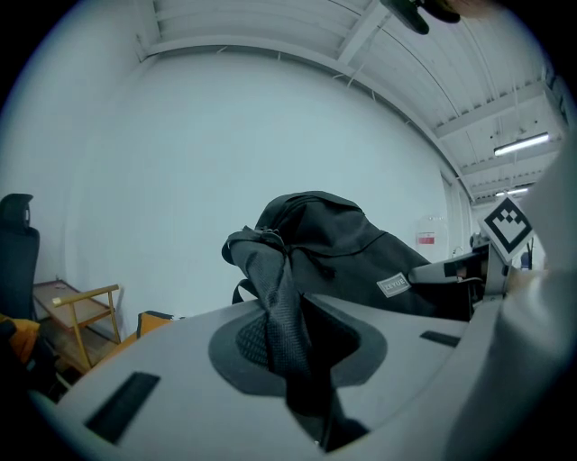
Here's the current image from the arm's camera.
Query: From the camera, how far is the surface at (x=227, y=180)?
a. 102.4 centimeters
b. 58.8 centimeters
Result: b.
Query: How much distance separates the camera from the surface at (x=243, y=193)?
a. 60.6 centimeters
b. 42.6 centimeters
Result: a.
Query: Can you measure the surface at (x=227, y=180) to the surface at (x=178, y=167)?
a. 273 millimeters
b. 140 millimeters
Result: a.
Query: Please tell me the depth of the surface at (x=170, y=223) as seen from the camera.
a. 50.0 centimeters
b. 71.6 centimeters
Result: a.
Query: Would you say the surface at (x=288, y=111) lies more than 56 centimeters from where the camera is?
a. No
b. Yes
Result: b.
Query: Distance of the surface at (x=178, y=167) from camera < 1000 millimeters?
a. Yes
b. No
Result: a.
